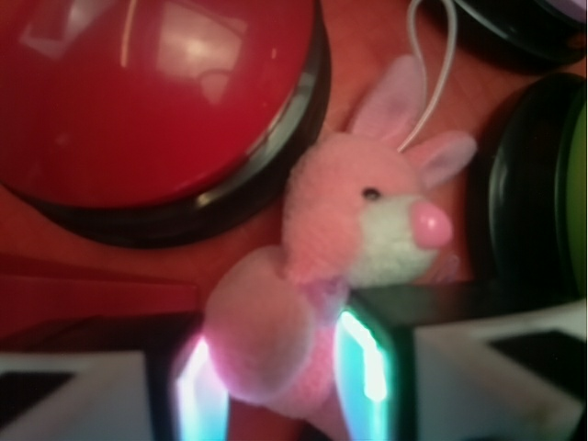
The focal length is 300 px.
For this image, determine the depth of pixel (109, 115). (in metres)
0.045 metres or so.

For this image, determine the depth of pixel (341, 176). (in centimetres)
6.5 centimetres from the camera.

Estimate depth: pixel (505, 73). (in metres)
Approximately 0.084 metres.

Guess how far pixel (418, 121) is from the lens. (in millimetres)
I'd estimate 79 millimetres.

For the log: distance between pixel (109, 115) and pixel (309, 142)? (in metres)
About 0.040 metres, straight-line.

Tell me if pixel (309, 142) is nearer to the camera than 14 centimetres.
yes

